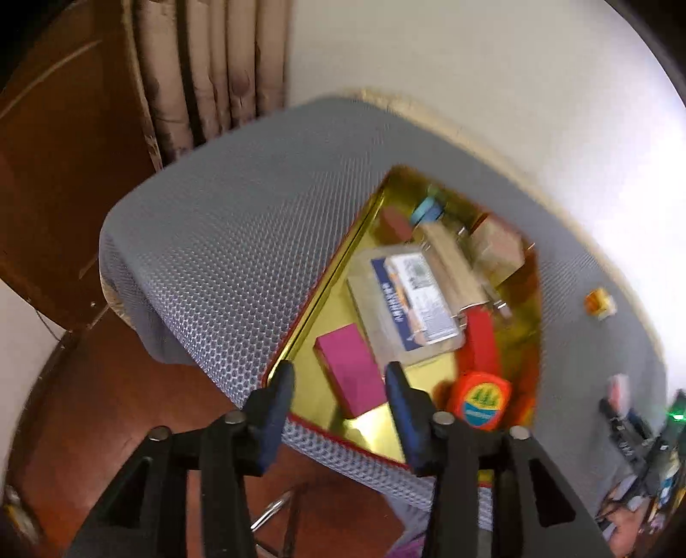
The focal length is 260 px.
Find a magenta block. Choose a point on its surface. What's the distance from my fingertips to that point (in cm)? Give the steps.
Where the fingertips would meet: pixel (338, 361), depth ≈ 13.1 cm
Magenta block: pixel (352, 374), depth ≈ 16.6 cm
Ahead = object depth - fingertip depth = 16.6 - 13.1 = 3.5 cm
Right of the fingertips ≈ 0.9 cm
Down from the fingertips ≈ 1.8 cm
Total distance = √(ahead² + right² + down²) = √(3.5² + 0.9² + 1.8²) = 4.0 cm
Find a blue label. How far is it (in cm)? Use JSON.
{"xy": [407, 301], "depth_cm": 17.9}
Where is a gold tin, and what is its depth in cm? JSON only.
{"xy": [313, 331], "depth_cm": 19.2}
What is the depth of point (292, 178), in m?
0.284
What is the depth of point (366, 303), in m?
0.183
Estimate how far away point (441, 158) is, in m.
0.374
